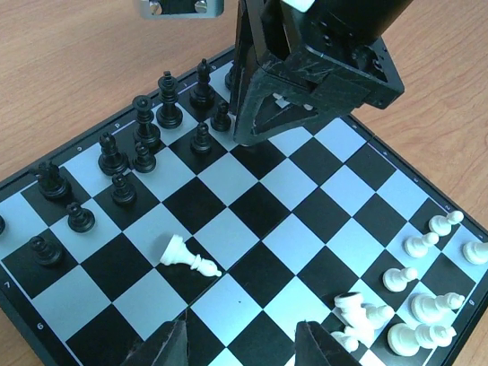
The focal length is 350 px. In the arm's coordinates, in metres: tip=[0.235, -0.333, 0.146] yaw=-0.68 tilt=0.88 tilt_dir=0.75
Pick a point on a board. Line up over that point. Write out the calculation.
Board: at (303, 214)
Going straight down, the gripper lands at: (206, 362)
Error right in the image ≈ 0.064 m
Error up in the image ≈ 0.098 m
Image right, in the arm's axes = (cos(yaw), sin(yaw)) = (cos(-0.68), sin(-0.68)) = (0.778, -0.629)
Image up, in the arm's axes = (-sin(yaw), cos(yaw)) = (0.629, 0.778)
Move = error right × image right + error up × image up = 0.064 × (0.778, -0.629) + 0.098 × (0.629, 0.778) = (0.111, 0.036) m
Goal = tip + move = (0.235, -0.333) + (0.111, 0.036) = (0.346, -0.297) m
Length of the move = √(0.111² + 0.036²) = 0.117 m
Lined up to begin with (within 0.02 m)? 0.117 ≥ 0.02, so no
